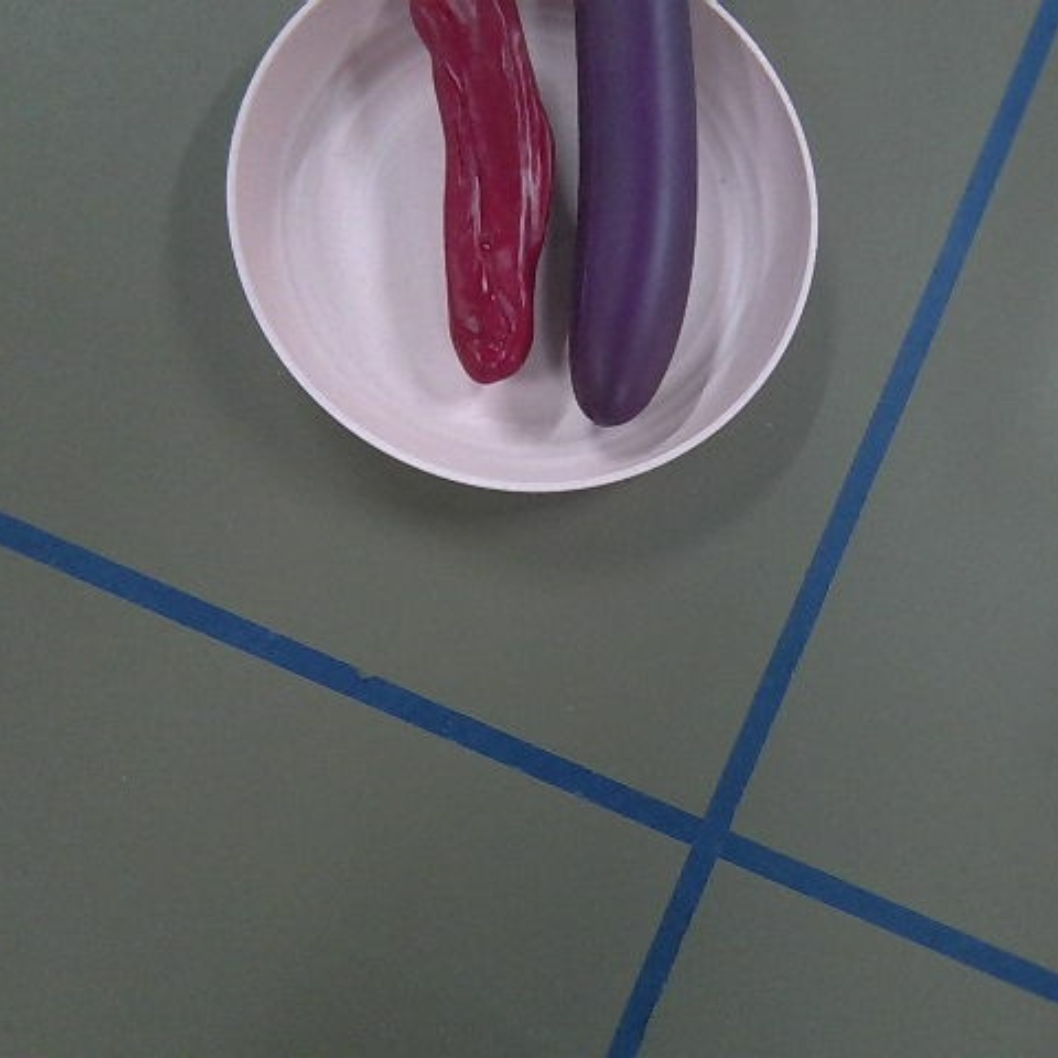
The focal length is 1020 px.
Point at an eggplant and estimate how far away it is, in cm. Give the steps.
Location: (635, 243)
Endpoints: (579, 211), (695, 213)
Apparent size = √((695 − 579)² + (213 − 211)²) = 116 px
Actual size ≈ 3.8 cm
Distance = focal length × actual size / apparent size = 1020 × 3.8 / 116 = 33.4 cm
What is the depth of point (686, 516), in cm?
37.1
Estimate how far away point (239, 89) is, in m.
0.363
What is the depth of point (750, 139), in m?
0.370
